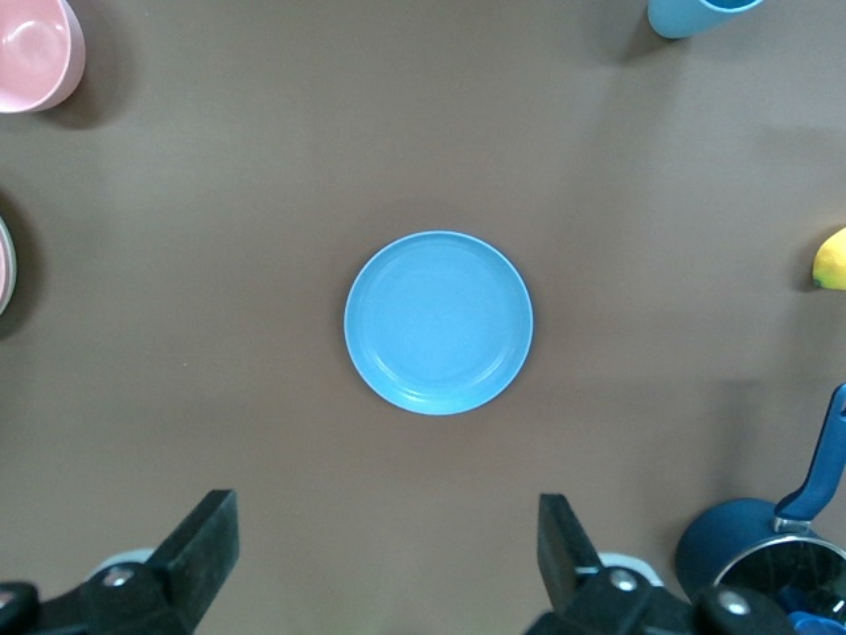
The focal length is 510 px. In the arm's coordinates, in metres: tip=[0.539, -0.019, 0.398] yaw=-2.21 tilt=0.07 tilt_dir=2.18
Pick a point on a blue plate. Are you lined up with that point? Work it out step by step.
Blue plate: pixel (436, 324)
Going straight down, the gripper lands at: (421, 307)
Offset right in the image ≈ 0.017 m
Offset up in the image ≈ -0.020 m
Image right, in the arm's axes = (cos(yaw), sin(yaw)) = (cos(-2.21), sin(-2.21)) = (-0.597, -0.803)
Image up, in the arm's axes = (-sin(yaw), cos(yaw)) = (0.803, -0.597)
Move = offset right · image right + offset up · image up = 0.017 · (-0.597, -0.803) + (-0.020) · (0.803, -0.597) = (-0.026, -0.002) m
New position = tip + move = (0.539, -0.019) + (-0.026, -0.002) = (0.513, -0.021) m
Length of the move = √((-0.026)² + (-0.002)²) = 0.026 m
Lined up (within 0.02 m)? 0.026 ≥ 0.02, so no
